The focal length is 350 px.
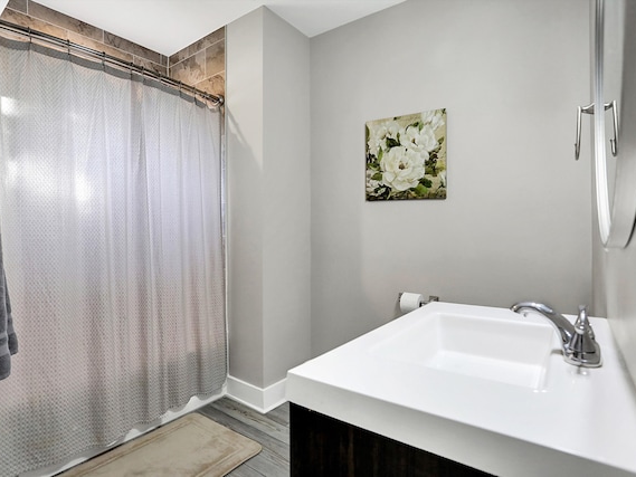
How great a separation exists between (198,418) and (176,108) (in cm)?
186

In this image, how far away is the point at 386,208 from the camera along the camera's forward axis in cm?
221

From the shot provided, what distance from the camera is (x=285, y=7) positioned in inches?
86.1

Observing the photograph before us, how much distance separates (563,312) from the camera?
1.71m

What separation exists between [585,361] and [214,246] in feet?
6.49

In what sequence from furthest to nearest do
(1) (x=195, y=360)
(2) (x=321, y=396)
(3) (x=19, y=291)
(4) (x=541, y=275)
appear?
(1) (x=195, y=360) → (4) (x=541, y=275) → (3) (x=19, y=291) → (2) (x=321, y=396)

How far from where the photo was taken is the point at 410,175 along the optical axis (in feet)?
6.93

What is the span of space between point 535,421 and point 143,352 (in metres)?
1.88

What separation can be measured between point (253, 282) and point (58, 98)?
1.36 m

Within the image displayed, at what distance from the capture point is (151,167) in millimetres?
1977

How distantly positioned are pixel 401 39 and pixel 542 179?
45.1 inches

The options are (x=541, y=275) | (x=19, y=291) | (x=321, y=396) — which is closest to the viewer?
(x=321, y=396)

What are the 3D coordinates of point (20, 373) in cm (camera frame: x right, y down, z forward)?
(-124, 56, 146)

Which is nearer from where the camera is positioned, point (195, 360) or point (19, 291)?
point (19, 291)

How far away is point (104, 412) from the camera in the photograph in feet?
5.68

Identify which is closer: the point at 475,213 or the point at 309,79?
the point at 475,213

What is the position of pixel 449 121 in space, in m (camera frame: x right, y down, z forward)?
(0.73, -0.65, 1.98)

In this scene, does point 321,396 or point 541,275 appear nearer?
point 321,396

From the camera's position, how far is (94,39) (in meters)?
2.32

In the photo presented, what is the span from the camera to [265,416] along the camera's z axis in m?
2.17

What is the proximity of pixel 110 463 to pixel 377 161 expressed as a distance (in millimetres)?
2143

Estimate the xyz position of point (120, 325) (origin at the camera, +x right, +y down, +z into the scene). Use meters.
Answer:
(-1.02, 0.45, 1.81)

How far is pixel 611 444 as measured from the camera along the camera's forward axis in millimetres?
550
